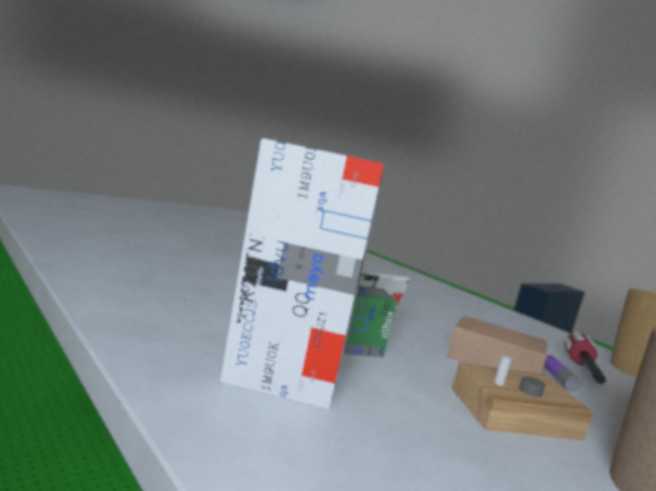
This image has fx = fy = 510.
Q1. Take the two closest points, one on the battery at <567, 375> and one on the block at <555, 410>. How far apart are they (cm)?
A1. 4.9 centimetres

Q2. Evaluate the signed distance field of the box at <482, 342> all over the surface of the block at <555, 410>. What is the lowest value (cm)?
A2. 2.9 centimetres

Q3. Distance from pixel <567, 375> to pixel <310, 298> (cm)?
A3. 27.3 centimetres

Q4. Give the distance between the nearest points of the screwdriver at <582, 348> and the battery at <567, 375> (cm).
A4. 1.6 centimetres

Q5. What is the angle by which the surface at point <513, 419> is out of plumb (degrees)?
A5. 0°

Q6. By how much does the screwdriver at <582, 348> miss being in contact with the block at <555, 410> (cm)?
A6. 7.7 centimetres

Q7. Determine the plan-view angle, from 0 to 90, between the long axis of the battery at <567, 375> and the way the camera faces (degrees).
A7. 3°

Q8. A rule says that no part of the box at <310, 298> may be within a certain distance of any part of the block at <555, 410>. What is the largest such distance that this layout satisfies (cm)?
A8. 9.0 centimetres

